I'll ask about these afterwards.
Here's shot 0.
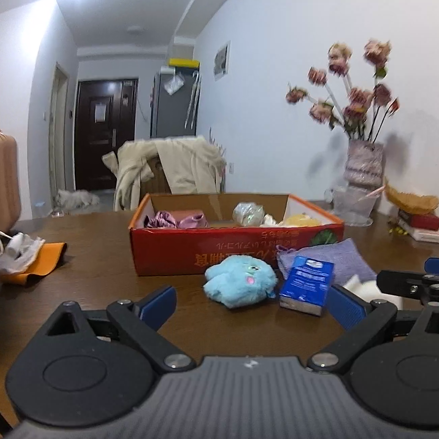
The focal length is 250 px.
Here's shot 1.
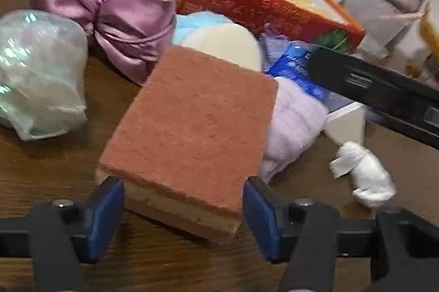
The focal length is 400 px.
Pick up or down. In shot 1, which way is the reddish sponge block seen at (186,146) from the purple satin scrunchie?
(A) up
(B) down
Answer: (B) down
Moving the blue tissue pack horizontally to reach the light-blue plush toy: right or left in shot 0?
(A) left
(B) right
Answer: (A) left
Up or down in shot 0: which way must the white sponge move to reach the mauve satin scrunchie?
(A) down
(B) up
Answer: (B) up
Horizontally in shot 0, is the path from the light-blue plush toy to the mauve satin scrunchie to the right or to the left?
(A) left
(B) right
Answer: (A) left
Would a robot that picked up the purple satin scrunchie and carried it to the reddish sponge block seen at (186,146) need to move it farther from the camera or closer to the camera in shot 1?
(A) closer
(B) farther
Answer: (A) closer
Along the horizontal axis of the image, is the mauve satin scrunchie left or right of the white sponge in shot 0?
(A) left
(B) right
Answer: (A) left
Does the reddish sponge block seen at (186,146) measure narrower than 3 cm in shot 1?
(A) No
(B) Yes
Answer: (A) No
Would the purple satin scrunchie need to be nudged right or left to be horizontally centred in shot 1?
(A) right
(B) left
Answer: (A) right
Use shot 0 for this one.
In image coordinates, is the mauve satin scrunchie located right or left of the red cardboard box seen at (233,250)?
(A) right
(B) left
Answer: (B) left
